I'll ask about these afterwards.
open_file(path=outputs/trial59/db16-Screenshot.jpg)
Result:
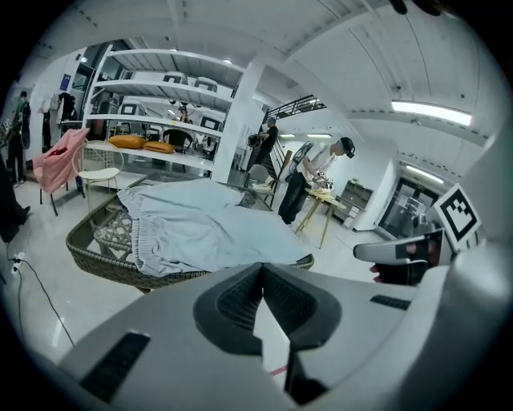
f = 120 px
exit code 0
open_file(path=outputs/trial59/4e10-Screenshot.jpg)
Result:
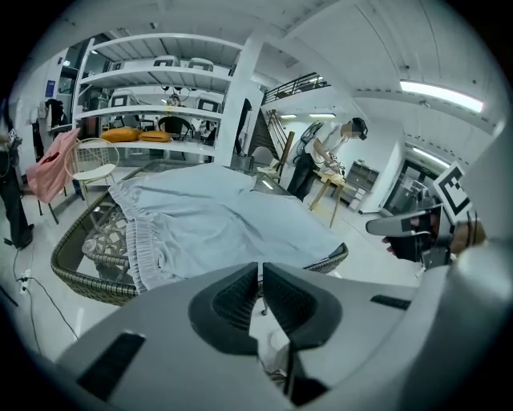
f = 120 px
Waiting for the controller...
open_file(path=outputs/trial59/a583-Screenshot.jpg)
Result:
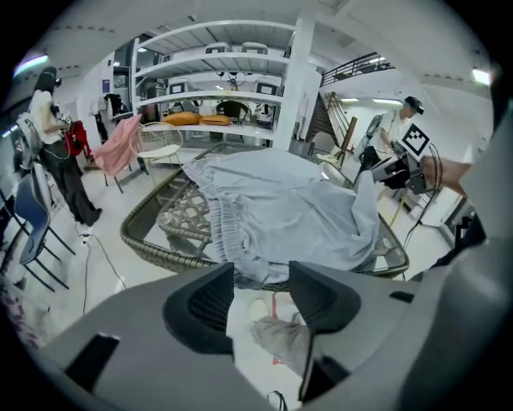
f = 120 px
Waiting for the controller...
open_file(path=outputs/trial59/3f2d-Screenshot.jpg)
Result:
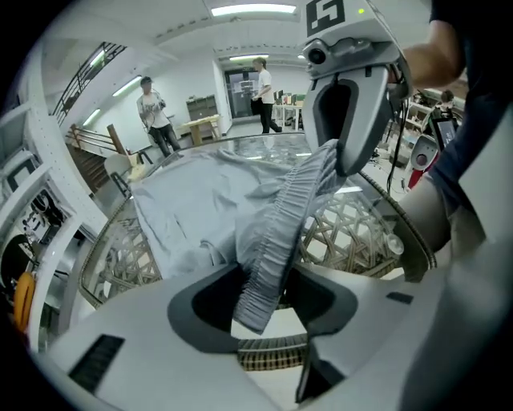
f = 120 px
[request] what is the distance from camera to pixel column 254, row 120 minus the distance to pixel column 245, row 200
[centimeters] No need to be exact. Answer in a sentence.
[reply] How much farther pixel column 254, row 120 is than pixel column 245, row 200 from the camera: 473 cm.
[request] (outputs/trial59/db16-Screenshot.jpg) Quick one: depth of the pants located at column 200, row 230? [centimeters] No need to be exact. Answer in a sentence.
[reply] From the lens, the pants located at column 200, row 230 are about 29 cm away.
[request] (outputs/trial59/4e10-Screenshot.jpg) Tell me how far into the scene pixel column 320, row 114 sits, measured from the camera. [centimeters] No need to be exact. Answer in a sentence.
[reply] Pixel column 320, row 114 has a depth from the camera of 351 cm.
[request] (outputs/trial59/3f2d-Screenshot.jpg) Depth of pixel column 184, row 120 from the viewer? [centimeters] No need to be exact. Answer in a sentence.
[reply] The depth at pixel column 184, row 120 is 288 cm.
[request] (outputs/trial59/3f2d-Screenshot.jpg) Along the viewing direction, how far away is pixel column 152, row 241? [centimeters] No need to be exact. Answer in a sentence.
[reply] Pixel column 152, row 241 appears at a camera distance of 14 cm.
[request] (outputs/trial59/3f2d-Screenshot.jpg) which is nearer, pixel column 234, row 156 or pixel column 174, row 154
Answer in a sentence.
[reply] Of pixel column 234, row 156 and pixel column 174, row 154, the one in front from the camera's view is pixel column 234, row 156.
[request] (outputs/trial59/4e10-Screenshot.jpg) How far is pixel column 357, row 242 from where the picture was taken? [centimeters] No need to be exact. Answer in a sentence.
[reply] The distance between the lens and pixel column 357, row 242 is 159 cm.
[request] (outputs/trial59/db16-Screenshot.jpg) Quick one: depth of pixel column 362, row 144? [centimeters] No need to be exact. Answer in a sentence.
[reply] The distance between the lens and pixel column 362, row 144 is 287 cm.
